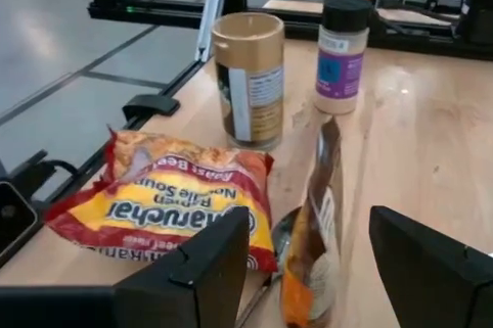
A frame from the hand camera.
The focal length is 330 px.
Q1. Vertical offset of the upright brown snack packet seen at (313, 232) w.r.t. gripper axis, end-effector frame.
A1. Down: 1.0cm.

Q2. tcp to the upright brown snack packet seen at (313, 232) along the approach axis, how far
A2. Roughly 0.7cm.

